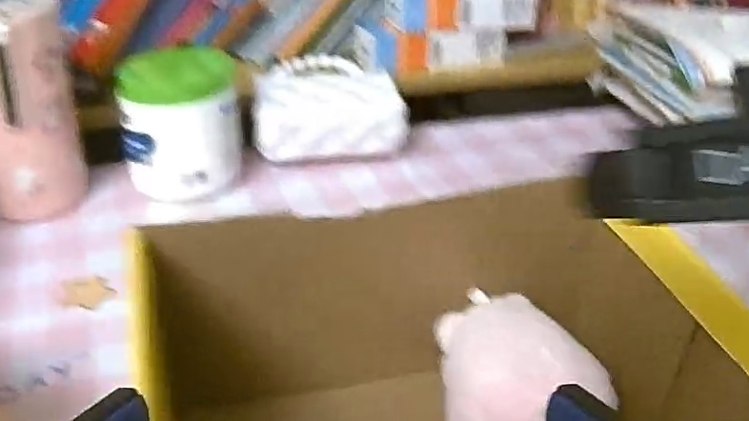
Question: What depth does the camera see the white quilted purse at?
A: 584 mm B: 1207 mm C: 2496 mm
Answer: A

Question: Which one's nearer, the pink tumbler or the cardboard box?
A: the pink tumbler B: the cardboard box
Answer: B

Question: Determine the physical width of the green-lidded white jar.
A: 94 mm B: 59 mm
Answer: A

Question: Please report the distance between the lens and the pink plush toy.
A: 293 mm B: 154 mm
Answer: A

